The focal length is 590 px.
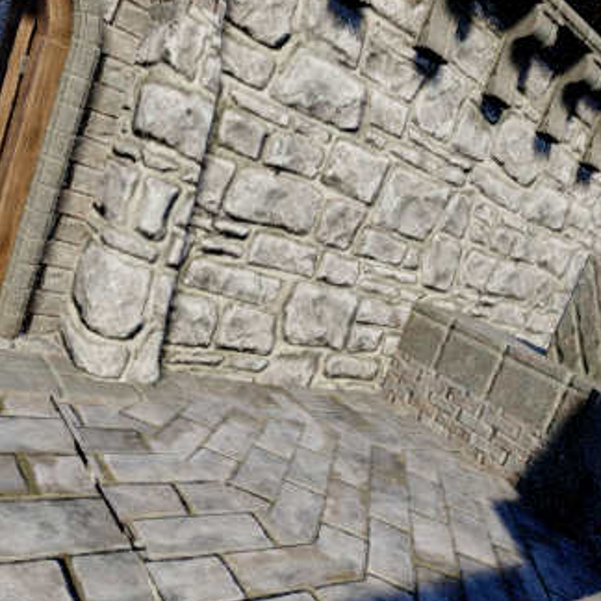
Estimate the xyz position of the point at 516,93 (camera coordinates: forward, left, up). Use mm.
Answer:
(5866, -2126, 2040)

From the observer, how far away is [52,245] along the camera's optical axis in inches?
165

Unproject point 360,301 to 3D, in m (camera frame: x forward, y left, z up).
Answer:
(5.60, -0.56, -0.01)

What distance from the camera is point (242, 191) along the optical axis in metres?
4.48

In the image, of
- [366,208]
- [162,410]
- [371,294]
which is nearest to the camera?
[162,410]

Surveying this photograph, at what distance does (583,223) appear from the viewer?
7.38m

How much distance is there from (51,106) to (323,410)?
3105mm

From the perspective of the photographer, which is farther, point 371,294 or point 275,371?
point 371,294

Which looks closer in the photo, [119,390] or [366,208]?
[119,390]

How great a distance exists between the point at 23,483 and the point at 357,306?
11.5ft

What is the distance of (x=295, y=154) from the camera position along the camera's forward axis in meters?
4.64

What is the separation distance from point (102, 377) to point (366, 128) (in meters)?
2.87

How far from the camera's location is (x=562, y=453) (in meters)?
4.69

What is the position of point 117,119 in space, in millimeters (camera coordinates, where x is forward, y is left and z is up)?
(4151, 1283, 1269)

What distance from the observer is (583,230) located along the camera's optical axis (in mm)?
7431

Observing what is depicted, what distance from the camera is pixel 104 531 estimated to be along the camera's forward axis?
255 cm

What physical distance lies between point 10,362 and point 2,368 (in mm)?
112

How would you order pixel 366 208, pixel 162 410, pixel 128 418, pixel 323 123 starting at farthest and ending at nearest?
1. pixel 366 208
2. pixel 323 123
3. pixel 162 410
4. pixel 128 418

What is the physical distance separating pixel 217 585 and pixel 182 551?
0.25 m

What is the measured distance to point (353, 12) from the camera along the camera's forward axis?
4.51m

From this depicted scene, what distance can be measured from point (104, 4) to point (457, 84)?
10.1 ft

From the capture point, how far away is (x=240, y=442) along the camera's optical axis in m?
3.86

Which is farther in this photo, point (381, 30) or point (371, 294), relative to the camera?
point (371, 294)
